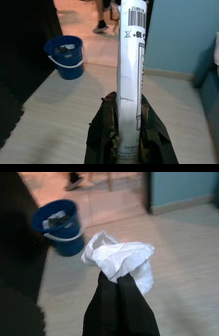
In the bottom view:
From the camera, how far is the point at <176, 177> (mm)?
1044 mm
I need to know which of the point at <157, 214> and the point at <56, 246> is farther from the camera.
The point at <157, 214>
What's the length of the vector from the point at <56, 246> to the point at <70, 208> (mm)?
260 mm
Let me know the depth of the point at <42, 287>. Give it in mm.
1011 mm
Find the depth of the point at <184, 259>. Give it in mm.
964 mm
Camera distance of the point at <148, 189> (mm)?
1093 mm
